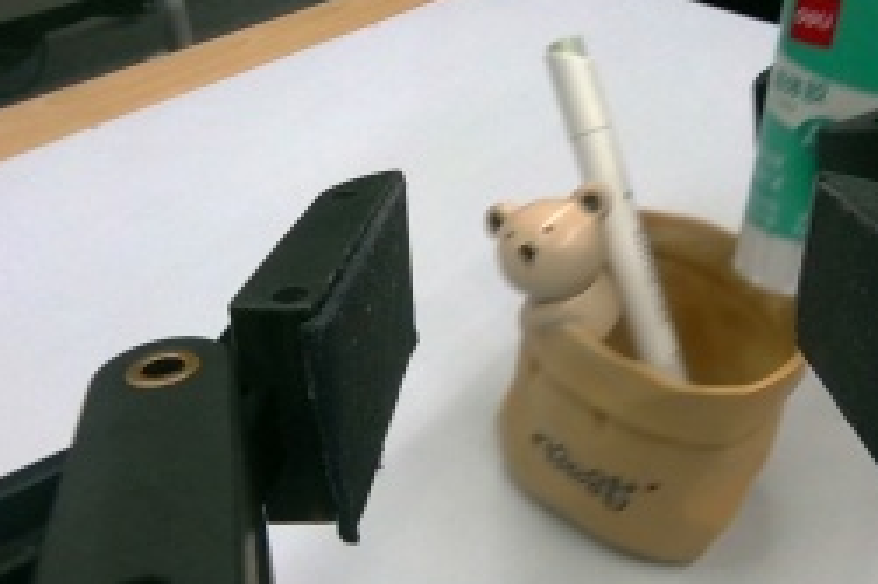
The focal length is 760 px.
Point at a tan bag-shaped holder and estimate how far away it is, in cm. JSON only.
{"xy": [638, 449], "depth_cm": 19.3}
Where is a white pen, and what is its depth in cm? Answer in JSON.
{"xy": [575, 82], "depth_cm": 21.3}
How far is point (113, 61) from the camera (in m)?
1.865
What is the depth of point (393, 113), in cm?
43.1
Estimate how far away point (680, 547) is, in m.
0.212
